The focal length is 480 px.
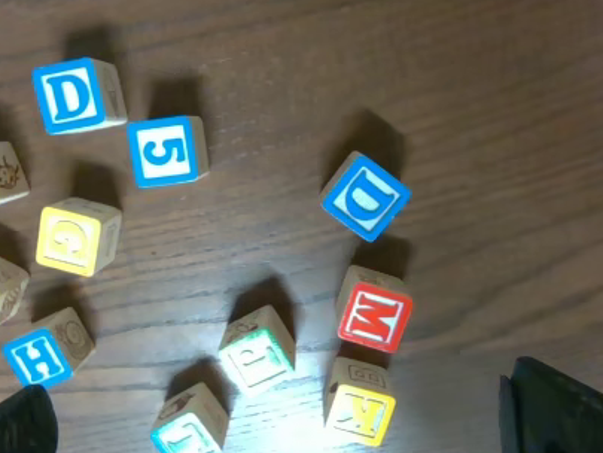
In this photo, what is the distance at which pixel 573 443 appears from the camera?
3.09 inches

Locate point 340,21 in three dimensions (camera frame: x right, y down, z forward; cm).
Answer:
(1.8, -9.9, 23.7)

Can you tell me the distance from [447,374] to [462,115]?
0.141 m

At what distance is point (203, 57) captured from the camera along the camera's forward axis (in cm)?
24.0

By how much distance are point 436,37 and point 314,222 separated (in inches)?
4.24

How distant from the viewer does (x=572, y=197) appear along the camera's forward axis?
0.834 ft

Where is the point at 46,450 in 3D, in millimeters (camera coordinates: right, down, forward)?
(-50, 44, 89)

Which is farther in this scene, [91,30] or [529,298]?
[529,298]

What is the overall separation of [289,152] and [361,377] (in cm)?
12.4

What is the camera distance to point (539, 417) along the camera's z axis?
0.285 ft

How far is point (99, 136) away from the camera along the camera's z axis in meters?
0.248

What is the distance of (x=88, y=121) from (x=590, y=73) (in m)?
0.239

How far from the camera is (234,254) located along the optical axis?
262mm

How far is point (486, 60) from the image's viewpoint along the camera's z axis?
0.789 ft

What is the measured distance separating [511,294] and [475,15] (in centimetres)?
14.2

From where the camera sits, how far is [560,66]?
241mm

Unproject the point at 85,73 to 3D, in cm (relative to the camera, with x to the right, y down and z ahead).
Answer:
(-9.8, -6.9, 21.3)

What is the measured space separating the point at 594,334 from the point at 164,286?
23.5cm

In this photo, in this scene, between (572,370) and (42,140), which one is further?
(572,370)

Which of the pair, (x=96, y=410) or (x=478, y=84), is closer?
(x=478, y=84)

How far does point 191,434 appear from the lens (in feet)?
0.825
